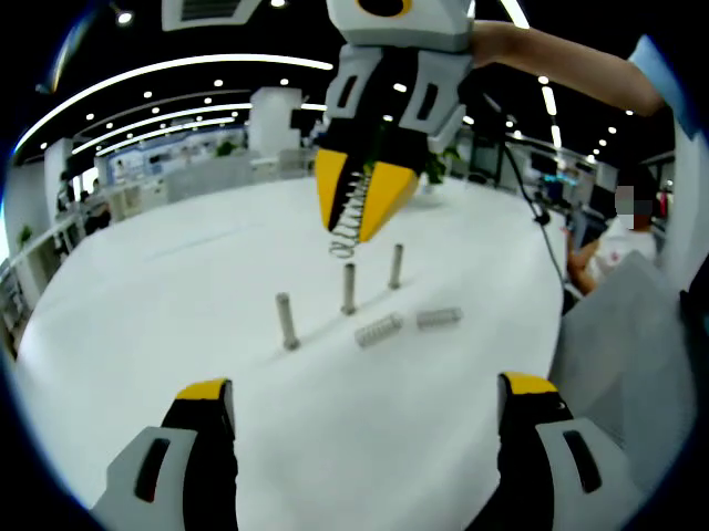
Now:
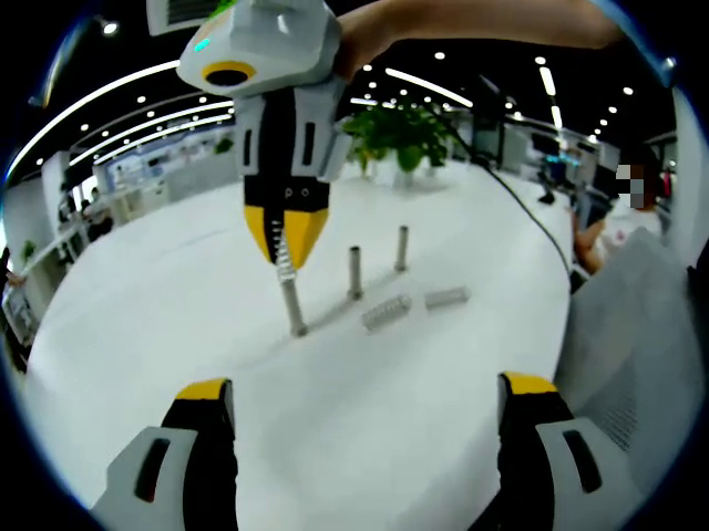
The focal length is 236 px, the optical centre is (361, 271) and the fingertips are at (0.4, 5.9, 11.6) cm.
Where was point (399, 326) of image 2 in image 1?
[390, 344]
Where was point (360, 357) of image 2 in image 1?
[351, 373]
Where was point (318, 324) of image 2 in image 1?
[310, 338]
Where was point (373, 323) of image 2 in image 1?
[365, 340]
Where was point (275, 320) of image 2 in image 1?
[267, 332]
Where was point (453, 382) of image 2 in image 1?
[443, 399]
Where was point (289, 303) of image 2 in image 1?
[282, 317]
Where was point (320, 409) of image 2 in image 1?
[311, 422]
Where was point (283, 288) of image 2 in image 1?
[277, 302]
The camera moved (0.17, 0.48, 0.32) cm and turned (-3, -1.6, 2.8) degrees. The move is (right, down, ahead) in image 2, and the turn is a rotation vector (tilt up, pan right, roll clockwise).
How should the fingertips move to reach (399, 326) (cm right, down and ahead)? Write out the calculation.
Match in image 1: (390, 344)
Lens distortion: small
Without the rotation = (390, 344) rotated by (3, 1.6, -2.8) degrees = (399, 329)
Shift in y = 329 − 326 = 3 px, too small to triangulate
Depth ≈ 21.8 cm
Right of the camera ≈ 3.6 cm
Down from the camera ≈ 5.3 cm
From the fingertips = (right, down, depth) − fingertips = (3.6, 5.3, 21.8) − (0.4, 5.9, 11.6) = (3.2, -0.6, 10.2) cm
Between the fingers? no
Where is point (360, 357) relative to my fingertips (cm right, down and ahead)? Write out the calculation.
Match in image 1: (351, 373)
Lens distortion: small
Without the rotation = (351, 373) rotated by (3, 1.6, -2.8) degrees = (362, 359)
Shift in x = 362 − 360 = 2 px, too small to triangulate
Depth ≈ 18.8 cm
Right of the camera ≈ -0.1 cm
Down from the camera ≈ 7.3 cm
From the fingertips = (right, down, depth) − fingertips = (-0.1, 7.3, 18.8) − (0.4, 5.9, 11.6) = (-0.5, 1.4, 7.2) cm
Between the fingers? no
